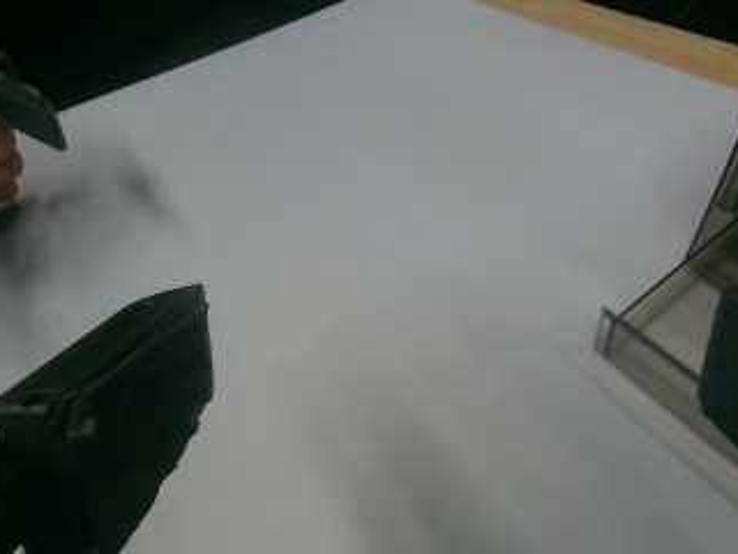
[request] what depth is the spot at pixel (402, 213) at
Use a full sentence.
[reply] The distance from the camera to the spot at pixel (402, 213) comes out to 29.2 cm.
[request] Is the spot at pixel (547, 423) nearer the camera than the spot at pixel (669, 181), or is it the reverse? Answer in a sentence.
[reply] Between the spot at pixel (547, 423) and the spot at pixel (669, 181), the one closer to the camera is the spot at pixel (547, 423).
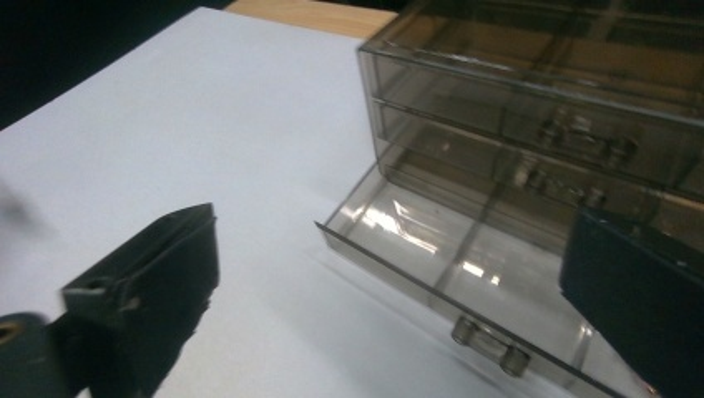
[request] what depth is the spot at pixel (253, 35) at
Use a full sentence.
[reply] The distance from the camera to the spot at pixel (253, 35) comes out to 46.0 cm.
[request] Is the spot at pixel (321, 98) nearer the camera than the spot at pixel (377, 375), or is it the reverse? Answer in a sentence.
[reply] Between the spot at pixel (321, 98) and the spot at pixel (377, 375), the one closer to the camera is the spot at pixel (377, 375).
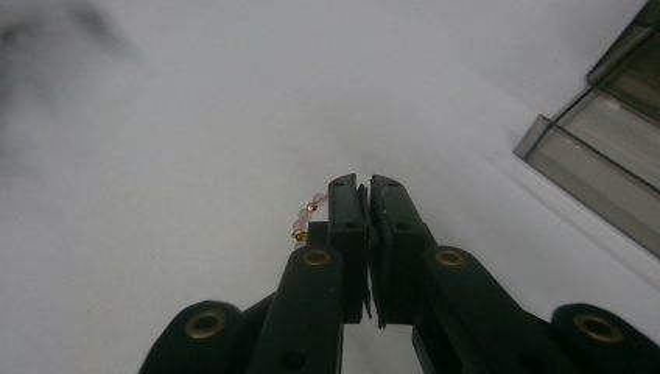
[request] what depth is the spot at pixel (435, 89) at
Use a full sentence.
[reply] The distance from the camera to the spot at pixel (435, 89) comes out to 19.8 cm.
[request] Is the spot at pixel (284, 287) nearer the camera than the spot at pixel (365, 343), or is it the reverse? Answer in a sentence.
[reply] Between the spot at pixel (284, 287) and the spot at pixel (365, 343), the one closer to the camera is the spot at pixel (284, 287).
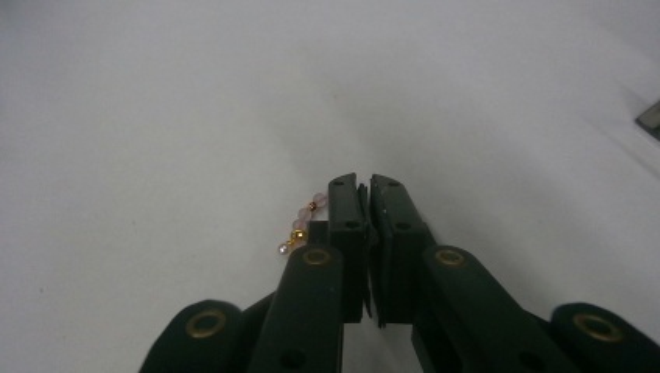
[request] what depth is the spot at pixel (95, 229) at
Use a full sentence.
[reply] The distance from the camera to the spot at pixel (95, 229) comes out to 11.8 cm.
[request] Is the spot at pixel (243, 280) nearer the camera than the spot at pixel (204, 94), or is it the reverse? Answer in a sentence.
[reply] Between the spot at pixel (243, 280) and the spot at pixel (204, 94), the one closer to the camera is the spot at pixel (243, 280).
